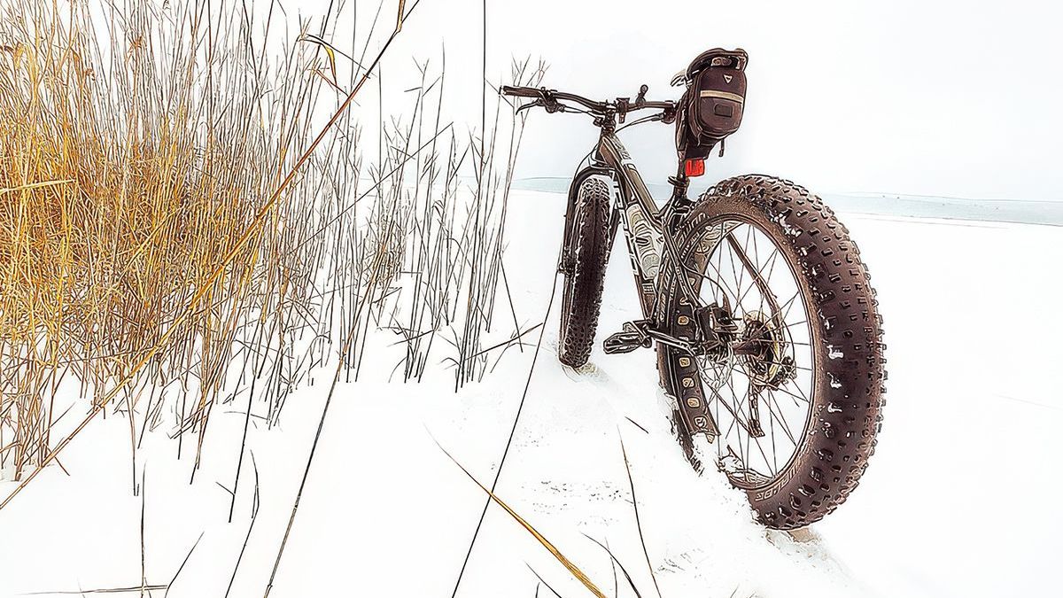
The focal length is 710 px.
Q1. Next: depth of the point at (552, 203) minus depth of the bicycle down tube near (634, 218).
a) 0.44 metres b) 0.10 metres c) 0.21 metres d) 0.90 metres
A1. d

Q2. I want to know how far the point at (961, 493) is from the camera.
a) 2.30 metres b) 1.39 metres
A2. b

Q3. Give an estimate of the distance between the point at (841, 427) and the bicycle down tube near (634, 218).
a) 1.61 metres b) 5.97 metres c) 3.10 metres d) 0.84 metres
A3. d

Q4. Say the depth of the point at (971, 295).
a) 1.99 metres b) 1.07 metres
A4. a

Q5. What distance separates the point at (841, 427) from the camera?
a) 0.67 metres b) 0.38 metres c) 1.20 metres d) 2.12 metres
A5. c

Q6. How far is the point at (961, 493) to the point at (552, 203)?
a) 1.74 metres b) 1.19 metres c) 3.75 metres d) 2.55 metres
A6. a

